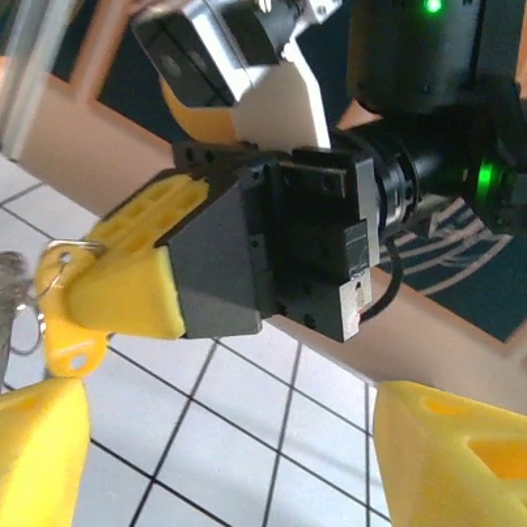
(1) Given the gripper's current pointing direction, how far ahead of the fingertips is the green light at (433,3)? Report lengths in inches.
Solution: roughly 6.3 inches
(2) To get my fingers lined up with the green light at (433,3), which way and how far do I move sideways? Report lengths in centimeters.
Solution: right 8.4 centimeters
